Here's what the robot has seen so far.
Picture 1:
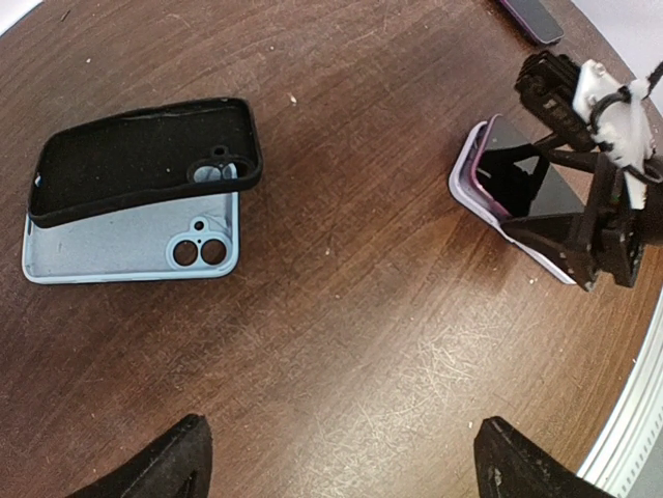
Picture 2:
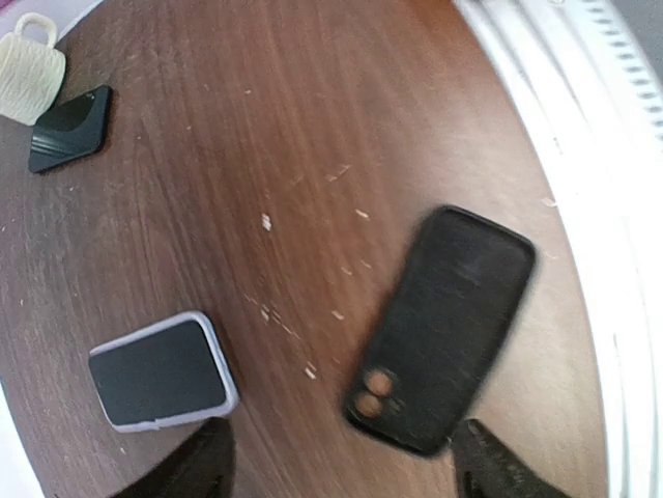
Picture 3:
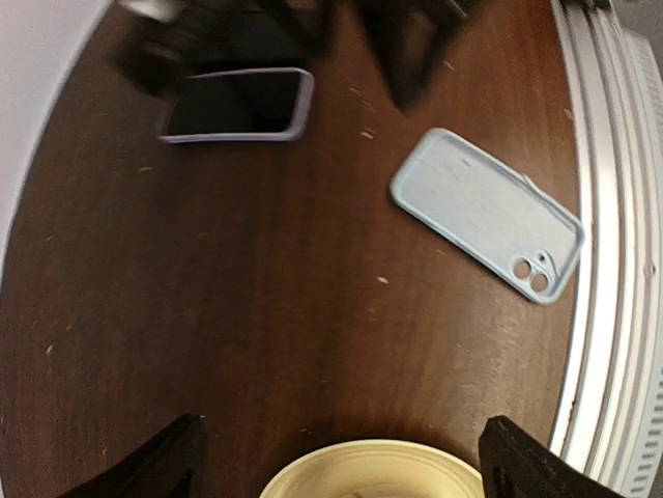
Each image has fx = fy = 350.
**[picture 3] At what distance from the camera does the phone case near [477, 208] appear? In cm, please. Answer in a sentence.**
Relative to the camera, the phone case near [477, 208] sits at a depth of 25.8 cm.

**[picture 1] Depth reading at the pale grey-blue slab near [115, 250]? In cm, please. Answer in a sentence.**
The pale grey-blue slab near [115, 250] has a depth from the camera of 18.6 cm.

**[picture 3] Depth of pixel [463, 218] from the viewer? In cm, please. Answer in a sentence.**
Relative to the camera, pixel [463, 218] sits at a depth of 25.8 cm.

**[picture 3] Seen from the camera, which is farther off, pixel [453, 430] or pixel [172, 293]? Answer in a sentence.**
Of pixel [453, 430] and pixel [172, 293], the more distant from the viewpoint is pixel [172, 293].

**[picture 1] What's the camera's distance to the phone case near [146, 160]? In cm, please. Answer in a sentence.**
The estimated depth of the phone case near [146, 160] from the camera is 18.6 cm.

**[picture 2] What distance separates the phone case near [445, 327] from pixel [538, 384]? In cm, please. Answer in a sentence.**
The phone case near [445, 327] and pixel [538, 384] are 7.5 cm apart.

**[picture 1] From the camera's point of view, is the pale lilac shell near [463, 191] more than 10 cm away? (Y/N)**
Y.

